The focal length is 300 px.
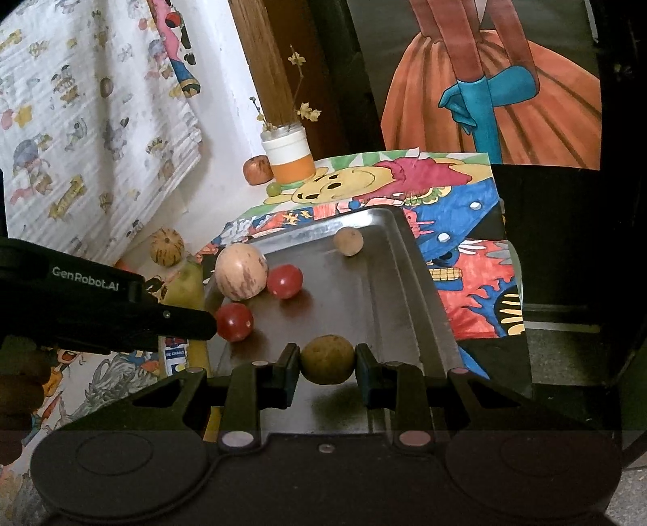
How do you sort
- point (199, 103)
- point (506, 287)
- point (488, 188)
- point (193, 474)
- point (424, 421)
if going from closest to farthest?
point (193, 474) < point (424, 421) < point (506, 287) < point (488, 188) < point (199, 103)

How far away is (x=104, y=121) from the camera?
31.4 cm

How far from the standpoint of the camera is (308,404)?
0.536 feet

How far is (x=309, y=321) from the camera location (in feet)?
0.73

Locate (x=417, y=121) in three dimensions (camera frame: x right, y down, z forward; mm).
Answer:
(224, -391, 654)

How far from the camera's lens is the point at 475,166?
0.40 metres

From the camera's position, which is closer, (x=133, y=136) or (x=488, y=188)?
(x=488, y=188)

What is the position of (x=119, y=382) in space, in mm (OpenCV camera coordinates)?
(-186, 92, 212)

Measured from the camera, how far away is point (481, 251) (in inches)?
9.09

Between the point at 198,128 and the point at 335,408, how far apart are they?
530mm

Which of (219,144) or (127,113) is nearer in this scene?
(127,113)

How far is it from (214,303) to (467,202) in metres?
0.27

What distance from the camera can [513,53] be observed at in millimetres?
435

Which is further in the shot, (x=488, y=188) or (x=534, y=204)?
(x=534, y=204)

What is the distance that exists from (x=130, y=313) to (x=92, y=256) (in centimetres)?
33.0

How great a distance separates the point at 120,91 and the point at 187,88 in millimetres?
154

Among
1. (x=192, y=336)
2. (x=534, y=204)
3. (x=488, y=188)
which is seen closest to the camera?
(x=192, y=336)

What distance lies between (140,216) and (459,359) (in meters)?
0.47

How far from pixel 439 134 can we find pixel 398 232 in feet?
1.80

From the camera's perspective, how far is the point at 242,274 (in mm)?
252

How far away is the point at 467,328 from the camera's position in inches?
6.89

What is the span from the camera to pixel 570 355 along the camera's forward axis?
2.368ft

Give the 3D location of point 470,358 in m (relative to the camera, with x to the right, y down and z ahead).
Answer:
(0.082, 0.045, 0.155)
